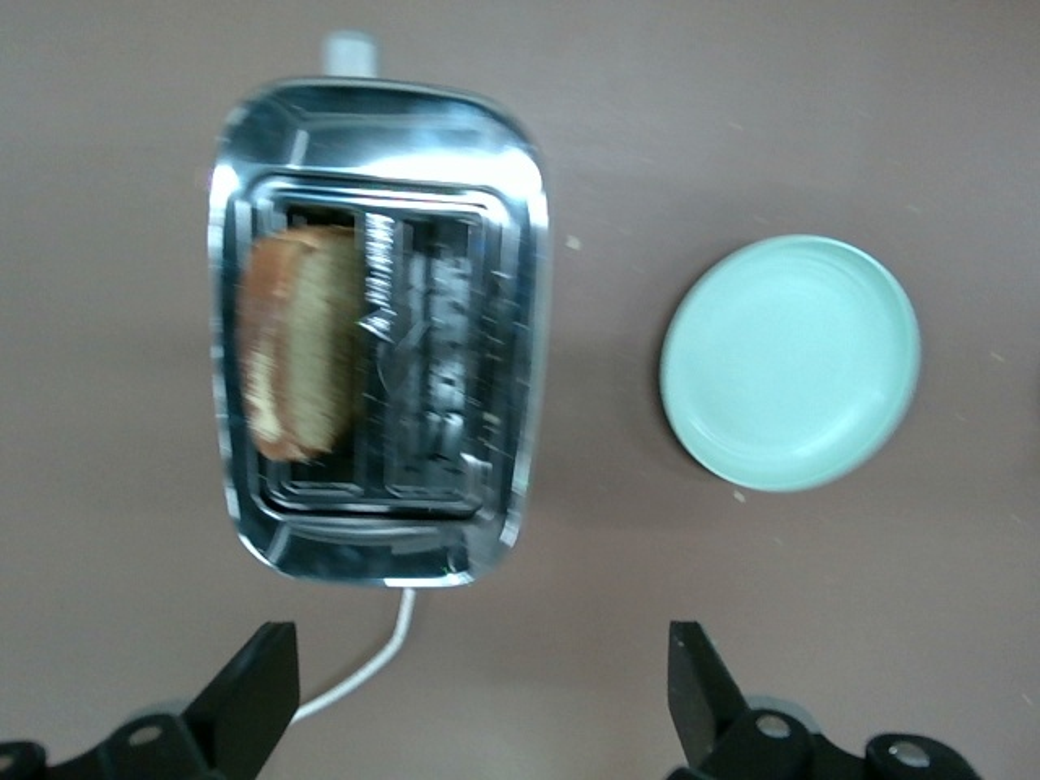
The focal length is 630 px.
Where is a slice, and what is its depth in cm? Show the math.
Pixel: (301, 291)
Opposite edges: (300, 228), (300, 460)
Apparent size = 460 - 228 = 232 px
Physical size ≈ 10.3 cm
Distance = focal length × physical size / apparent size = 630 × 10.3 / 232 = 28.0 cm
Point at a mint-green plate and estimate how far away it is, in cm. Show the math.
Pixel: (792, 356)
Opposite edges: (662, 363), (918, 363)
Apparent size = 918 - 662 = 256 px
Physical size ≈ 20.1 cm
Distance = focal length × physical size / apparent size = 630 × 20.1 / 256 = 49.5 cm
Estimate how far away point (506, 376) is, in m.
0.306
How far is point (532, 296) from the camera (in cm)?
29.9
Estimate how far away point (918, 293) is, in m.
0.497
